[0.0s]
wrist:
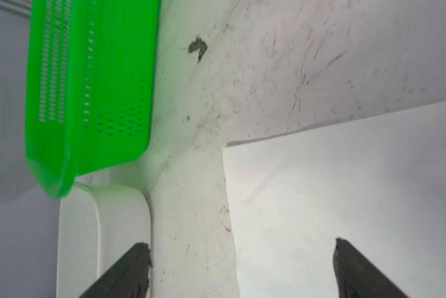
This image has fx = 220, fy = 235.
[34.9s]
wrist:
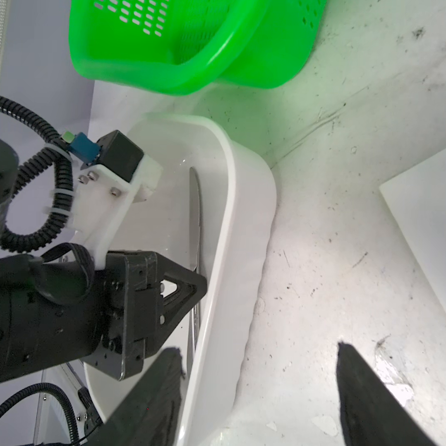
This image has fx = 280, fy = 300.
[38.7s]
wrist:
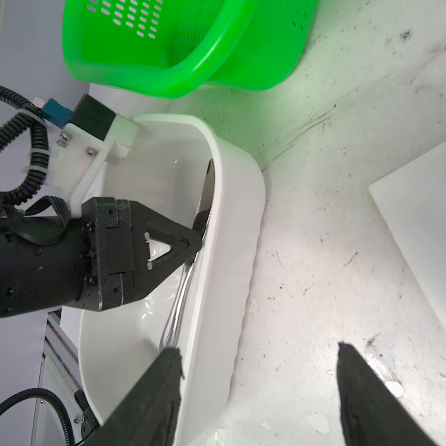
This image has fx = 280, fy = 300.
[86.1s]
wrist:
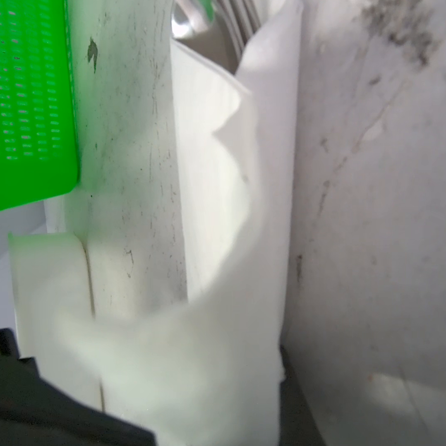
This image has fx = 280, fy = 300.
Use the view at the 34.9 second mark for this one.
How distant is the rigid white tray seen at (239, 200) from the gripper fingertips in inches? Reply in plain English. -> About 3.5 inches from the rigid white tray seen at (239, 200).
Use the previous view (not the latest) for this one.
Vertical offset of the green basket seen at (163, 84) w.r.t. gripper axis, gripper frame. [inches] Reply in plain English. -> I'd say 2.8 inches up.
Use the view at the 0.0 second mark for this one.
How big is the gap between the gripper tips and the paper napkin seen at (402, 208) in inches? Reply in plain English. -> The paper napkin seen at (402, 208) is 3.8 inches away.
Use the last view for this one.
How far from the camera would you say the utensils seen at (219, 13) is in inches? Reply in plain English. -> It's roughly 3.4 inches from the lens.
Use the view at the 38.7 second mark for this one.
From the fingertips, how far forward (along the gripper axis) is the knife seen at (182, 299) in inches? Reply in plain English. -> Estimated 5.7 inches.
